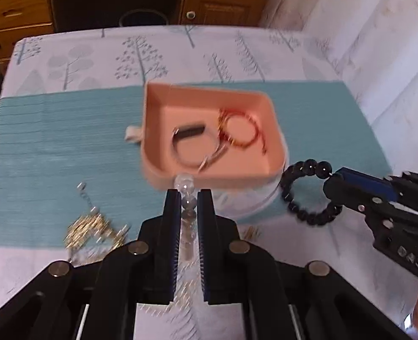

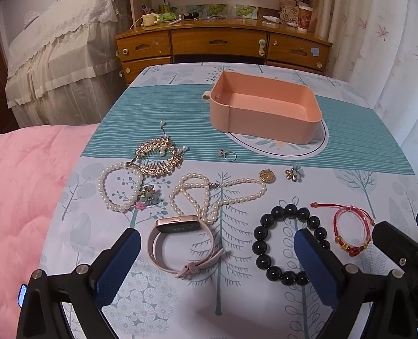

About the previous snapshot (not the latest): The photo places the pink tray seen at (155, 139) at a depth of 33.7 cm.
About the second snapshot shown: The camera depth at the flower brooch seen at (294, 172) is 22.9 cm.
